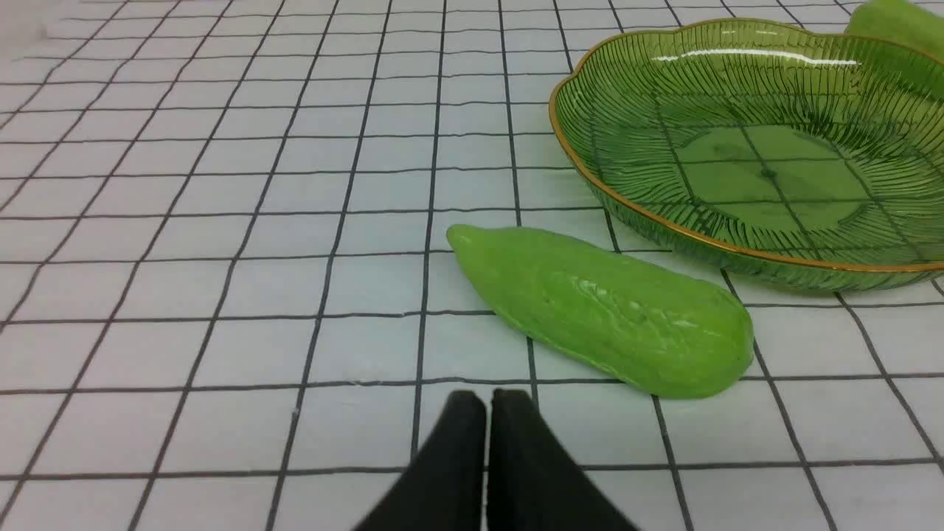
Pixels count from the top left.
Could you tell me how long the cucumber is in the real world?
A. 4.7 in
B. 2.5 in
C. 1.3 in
A
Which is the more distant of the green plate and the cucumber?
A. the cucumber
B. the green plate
B
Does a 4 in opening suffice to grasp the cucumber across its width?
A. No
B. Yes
B
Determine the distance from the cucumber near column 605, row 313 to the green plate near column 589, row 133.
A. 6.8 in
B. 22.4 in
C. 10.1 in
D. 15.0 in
A
